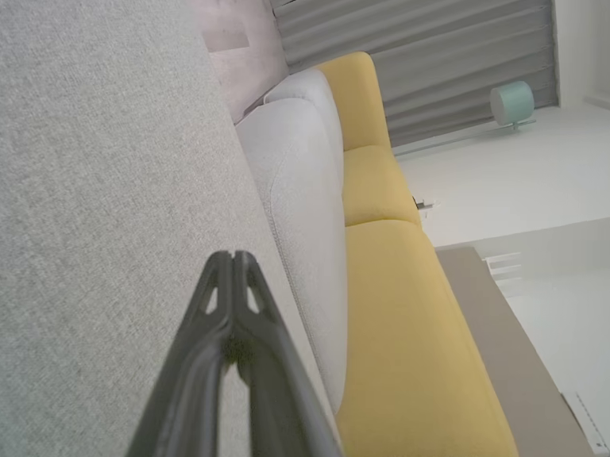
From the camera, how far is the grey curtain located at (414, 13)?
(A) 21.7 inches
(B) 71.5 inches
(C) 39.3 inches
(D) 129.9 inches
D
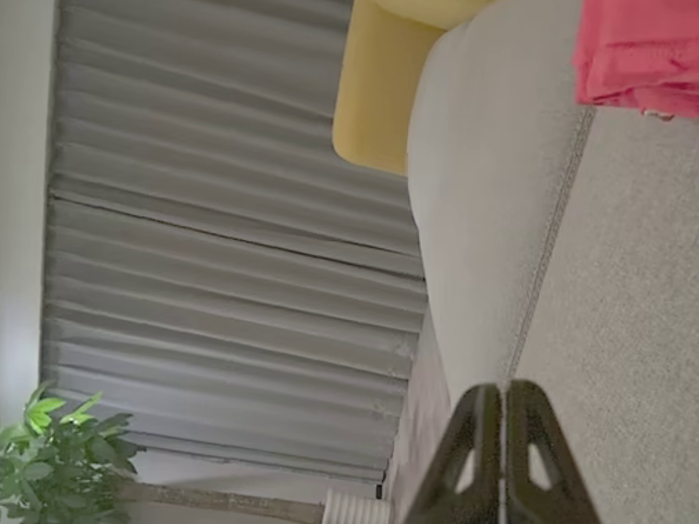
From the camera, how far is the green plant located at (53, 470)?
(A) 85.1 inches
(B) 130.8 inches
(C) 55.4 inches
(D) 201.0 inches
B
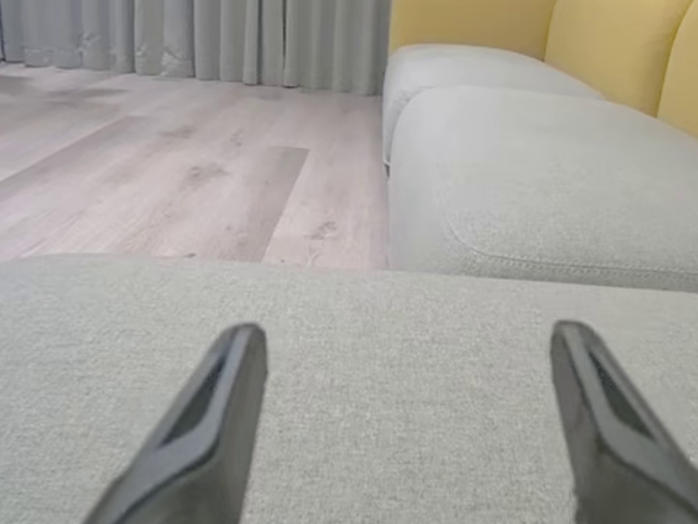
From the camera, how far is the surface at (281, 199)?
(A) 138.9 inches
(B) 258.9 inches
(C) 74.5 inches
C
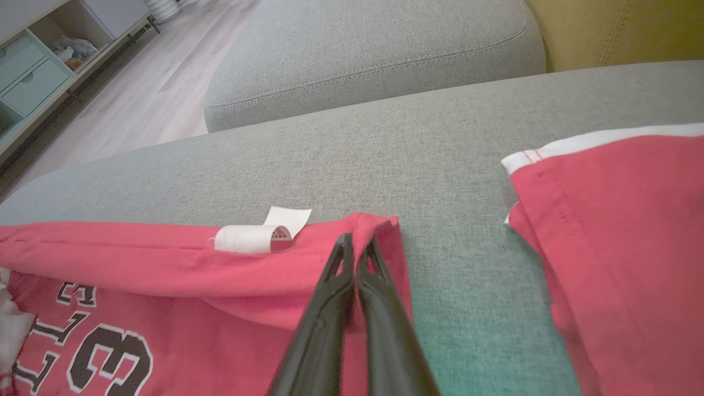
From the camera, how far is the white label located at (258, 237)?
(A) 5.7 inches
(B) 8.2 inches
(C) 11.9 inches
A
